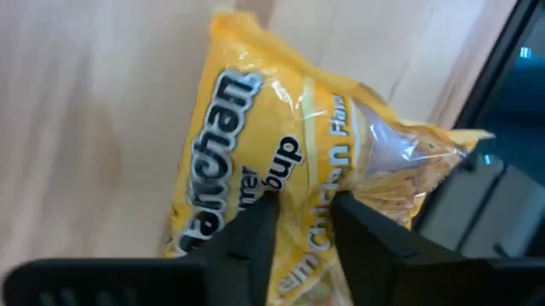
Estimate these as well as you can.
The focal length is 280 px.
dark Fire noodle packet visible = no
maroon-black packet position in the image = not found
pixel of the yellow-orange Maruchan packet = (255, 161)
